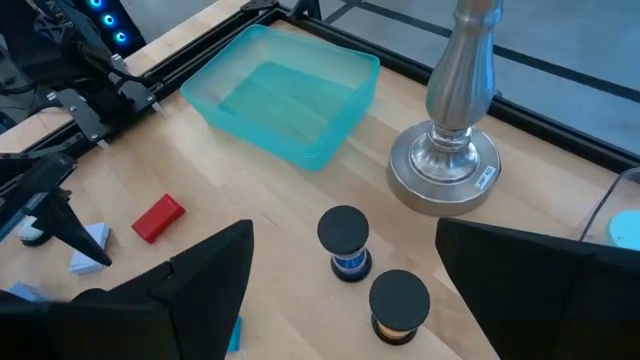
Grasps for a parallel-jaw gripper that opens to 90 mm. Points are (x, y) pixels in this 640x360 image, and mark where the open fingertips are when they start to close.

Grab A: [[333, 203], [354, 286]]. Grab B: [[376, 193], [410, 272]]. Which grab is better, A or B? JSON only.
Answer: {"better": "A", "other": "misses"}

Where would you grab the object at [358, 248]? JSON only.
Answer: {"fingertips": [[311, 249], [379, 233]]}

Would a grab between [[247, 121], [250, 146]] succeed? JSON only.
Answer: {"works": false, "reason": "off_balance"}

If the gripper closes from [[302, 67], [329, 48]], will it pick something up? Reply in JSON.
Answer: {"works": true}

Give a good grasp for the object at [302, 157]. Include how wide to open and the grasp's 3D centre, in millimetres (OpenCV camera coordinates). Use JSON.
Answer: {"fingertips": [[226, 141], [256, 120]], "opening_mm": 53, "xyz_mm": [-112, -69, 468]}

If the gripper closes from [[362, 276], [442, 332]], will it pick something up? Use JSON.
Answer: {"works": true}

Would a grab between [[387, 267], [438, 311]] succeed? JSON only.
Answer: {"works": true}

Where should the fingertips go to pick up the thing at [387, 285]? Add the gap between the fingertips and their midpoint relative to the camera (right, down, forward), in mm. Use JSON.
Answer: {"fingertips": [[359, 295], [438, 320]], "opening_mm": 68, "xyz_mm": [67, 110, 277]}

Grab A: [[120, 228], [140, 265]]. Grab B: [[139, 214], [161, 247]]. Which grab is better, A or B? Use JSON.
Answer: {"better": "B", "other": "misses"}

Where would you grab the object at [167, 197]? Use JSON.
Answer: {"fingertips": [[143, 208], [174, 237]]}

